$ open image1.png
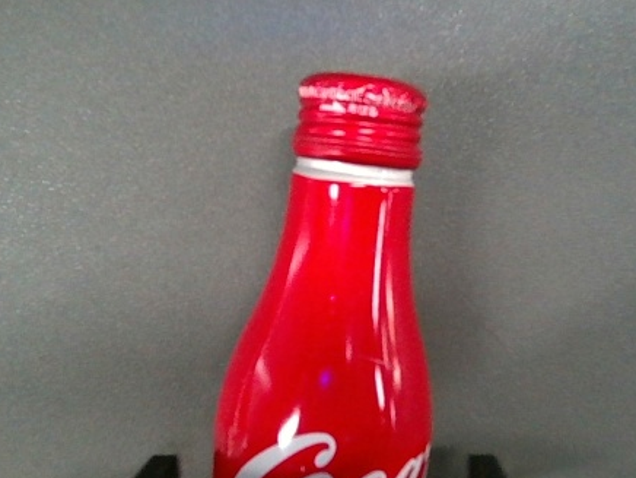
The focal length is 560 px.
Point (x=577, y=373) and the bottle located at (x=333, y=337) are 9cm apart.
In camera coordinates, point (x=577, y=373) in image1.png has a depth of 15cm.
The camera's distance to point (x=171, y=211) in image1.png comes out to 16cm.
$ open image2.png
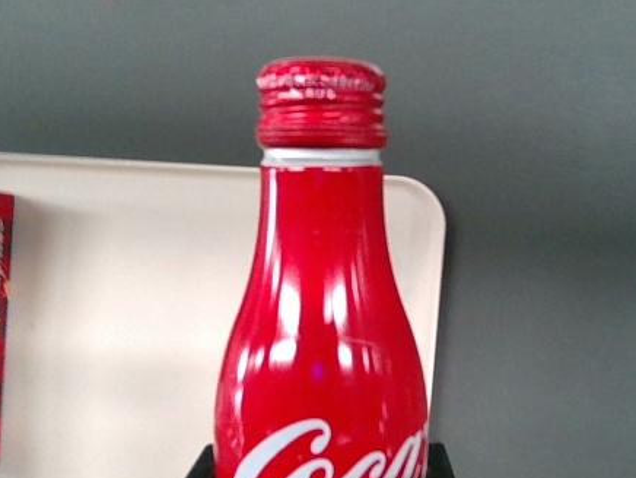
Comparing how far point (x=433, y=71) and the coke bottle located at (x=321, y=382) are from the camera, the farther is point (x=433, y=71).
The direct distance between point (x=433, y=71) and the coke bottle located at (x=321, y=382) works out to 34cm.
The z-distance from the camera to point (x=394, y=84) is 40cm.
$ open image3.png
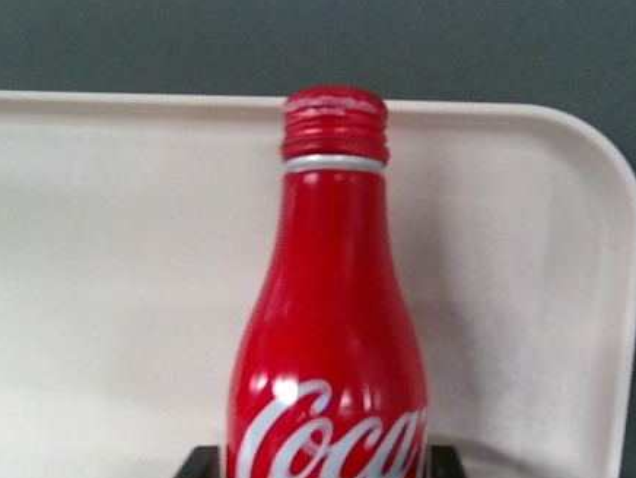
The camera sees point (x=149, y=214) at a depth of 20cm.
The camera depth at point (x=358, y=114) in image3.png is 14cm.
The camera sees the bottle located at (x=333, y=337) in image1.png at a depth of 11cm.
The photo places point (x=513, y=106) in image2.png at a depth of 39cm.
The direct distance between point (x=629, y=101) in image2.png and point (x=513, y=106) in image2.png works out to 8cm.
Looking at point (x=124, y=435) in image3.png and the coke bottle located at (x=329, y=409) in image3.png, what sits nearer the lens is the coke bottle located at (x=329, y=409) in image3.png.
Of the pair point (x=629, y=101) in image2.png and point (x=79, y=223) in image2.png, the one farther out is point (x=79, y=223) in image2.png.
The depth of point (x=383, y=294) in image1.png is 11cm.
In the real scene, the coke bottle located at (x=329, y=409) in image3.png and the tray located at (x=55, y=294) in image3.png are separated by 14cm, point to point.
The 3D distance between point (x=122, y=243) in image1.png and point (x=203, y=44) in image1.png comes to 6cm.
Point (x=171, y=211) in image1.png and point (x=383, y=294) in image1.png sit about 7cm from each other.
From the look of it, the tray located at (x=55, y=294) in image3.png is 21cm from the camera.
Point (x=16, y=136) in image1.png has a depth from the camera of 16cm.
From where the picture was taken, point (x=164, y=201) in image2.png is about 43cm away.
